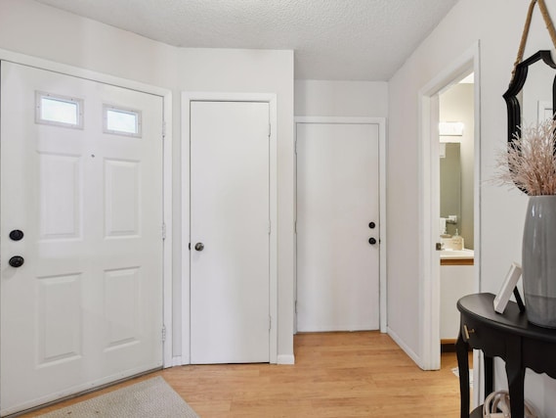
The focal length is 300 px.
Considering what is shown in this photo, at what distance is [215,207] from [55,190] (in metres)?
1.02

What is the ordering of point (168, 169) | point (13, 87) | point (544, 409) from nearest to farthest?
point (544, 409), point (13, 87), point (168, 169)

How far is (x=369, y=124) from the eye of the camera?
9.73ft

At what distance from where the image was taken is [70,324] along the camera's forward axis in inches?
78.7

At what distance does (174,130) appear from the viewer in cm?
237

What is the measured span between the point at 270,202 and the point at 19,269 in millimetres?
1630

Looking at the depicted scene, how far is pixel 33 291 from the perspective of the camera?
1.88m

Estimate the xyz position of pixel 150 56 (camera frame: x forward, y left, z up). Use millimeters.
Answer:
(2295, 957, 1154)

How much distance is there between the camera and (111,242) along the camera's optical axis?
2.14 metres

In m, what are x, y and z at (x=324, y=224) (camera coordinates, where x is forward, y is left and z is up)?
(2.96, -0.47, -0.16)

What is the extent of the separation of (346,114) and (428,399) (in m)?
2.45

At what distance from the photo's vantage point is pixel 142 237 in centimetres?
226

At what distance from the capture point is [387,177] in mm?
2946

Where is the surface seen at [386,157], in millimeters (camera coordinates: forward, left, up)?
(2950, -1096, 521)

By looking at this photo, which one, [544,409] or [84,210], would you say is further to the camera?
[84,210]

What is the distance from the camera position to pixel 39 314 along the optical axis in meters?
1.90

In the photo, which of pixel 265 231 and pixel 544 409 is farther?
pixel 265 231

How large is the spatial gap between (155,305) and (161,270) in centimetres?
27

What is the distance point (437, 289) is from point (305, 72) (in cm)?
220

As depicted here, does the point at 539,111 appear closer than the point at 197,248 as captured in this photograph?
Yes

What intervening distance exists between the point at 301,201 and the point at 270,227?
69cm

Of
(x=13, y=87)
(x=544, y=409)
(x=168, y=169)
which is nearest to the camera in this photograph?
(x=544, y=409)

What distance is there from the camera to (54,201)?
1.94 metres
